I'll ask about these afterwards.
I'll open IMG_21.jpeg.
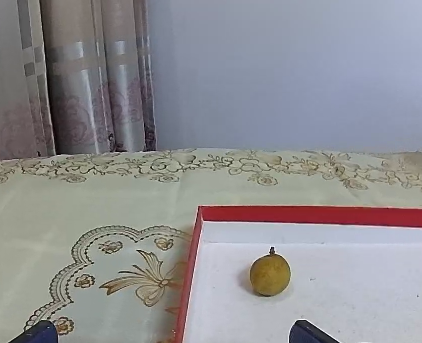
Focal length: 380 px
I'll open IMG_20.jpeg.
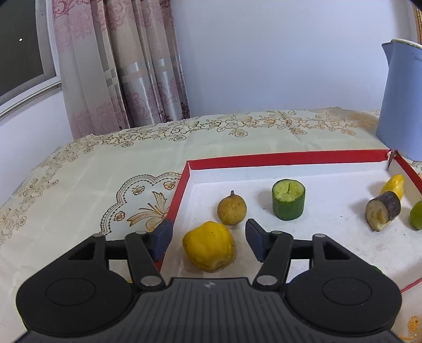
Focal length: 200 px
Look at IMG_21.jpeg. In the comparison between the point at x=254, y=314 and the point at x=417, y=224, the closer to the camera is the point at x=254, y=314.
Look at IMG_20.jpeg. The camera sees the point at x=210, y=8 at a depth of 79.0 centimeters.
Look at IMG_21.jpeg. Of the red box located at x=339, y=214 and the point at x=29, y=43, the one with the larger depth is the point at x=29, y=43.
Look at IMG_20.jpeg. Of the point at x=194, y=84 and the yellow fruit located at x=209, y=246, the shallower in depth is the yellow fruit located at x=209, y=246.
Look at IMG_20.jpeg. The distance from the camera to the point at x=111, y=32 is 56.1 centimeters.
